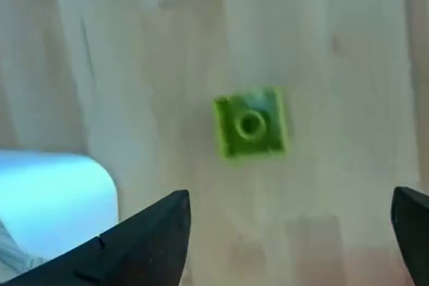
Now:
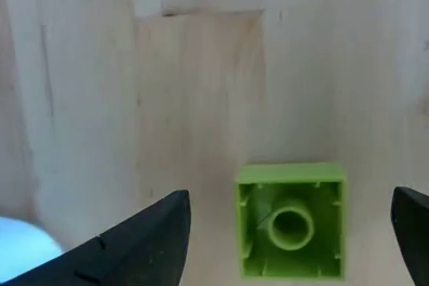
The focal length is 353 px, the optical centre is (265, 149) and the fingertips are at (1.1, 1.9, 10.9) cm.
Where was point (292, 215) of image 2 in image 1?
[251, 116]
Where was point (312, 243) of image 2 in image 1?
[265, 134]
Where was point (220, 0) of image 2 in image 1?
out of view
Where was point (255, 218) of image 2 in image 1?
[229, 122]
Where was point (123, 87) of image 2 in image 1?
[138, 55]
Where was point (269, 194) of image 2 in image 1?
[235, 105]
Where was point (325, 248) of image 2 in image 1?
[272, 133]
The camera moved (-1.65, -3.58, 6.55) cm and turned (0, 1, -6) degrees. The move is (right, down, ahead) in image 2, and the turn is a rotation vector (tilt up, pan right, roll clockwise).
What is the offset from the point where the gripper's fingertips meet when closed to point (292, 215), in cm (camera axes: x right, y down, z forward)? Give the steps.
In image 1: (251, 116)
Lens distortion: small
With the camera's turn undone = (251, 116) rotated by (0, -1, 6) degrees = (248, 114)
Disparity in y = 114 - 215 = -101 px
Pixels from centre = 114 - 149 = -35 px
Depth = (focal length * move down - pixels from centre * move ahead) / disparity = (353 * (-3.58) - (-35) * 6.55) / (-101) = (-1263.74 - (-229.25)) / (-101) = -1034.49 / (-101) = 10.2 cm
Right of the camera = (x - centre x) * depth / focal length = (292 - 265) * 10.2 / 353 = 0.8 cm
Down from the camera = (y - centre y) * depth / focal length = (215 - 149) * 10.2 / 353 = 1.9 cm
Offset = (right, down, depth) - fingertips = (0.8, 1.9, 10.2) - (1.1, 1.9, 10.9) = (-0.3, 0.0, -0.7) cm
Between the fingers? yes
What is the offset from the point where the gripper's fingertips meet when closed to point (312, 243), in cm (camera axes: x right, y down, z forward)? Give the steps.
In image 1: (265, 134)
Lens distortion: small
With the camera's turn undone = (265, 134) rotated by (0, -1, 6) degrees = (260, 134)
Disparity in y = 134 - 243 = -109 px
Pixels from centre = 134 - 149 = -15 px
Depth = (focal length * move down - pixels from centre * move ahead) / disparity = (353 * (-3.58) - (-15) * 6.55) / (-109) = (-1263.74 - (-98.25)) / (-109) = -1165.49 / (-109) = 10.7 cm
Right of the camera = (x - centre x) * depth / focal length = (312 - 265) * 10.7 / 353 = 1.4 cm
Down from the camera = (y - centre y) * depth / focal length = (243 - 149) * 10.7 / 353 = 2.8 cm
Offset = (right, down, depth) - fingertips = (1.4, 2.8, 10.7) - (1.1, 1.9, 10.9) = (0.3, 0.9, -0.2) cm
Between the fingers? yes
